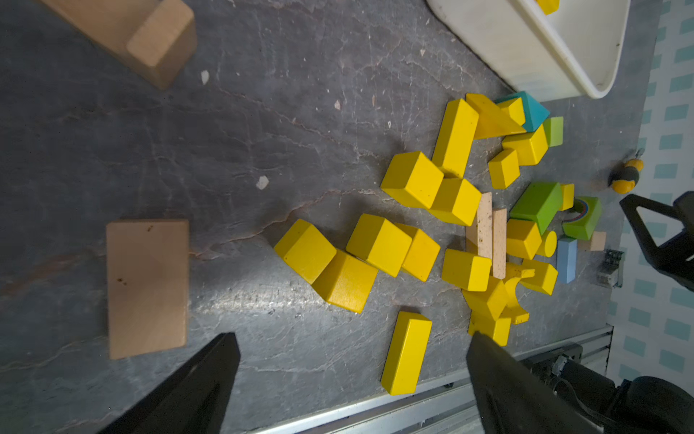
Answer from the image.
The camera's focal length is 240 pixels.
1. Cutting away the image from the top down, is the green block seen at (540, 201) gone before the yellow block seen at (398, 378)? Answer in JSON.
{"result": "yes"}
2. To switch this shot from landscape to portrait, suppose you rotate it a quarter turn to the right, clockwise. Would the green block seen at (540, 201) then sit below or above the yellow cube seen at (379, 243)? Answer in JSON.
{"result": "below"}
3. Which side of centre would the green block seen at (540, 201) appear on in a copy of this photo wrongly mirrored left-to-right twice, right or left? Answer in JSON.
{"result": "right"}
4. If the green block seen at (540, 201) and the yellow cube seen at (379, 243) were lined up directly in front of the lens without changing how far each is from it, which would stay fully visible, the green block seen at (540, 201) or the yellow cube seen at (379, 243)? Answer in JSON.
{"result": "the yellow cube"}
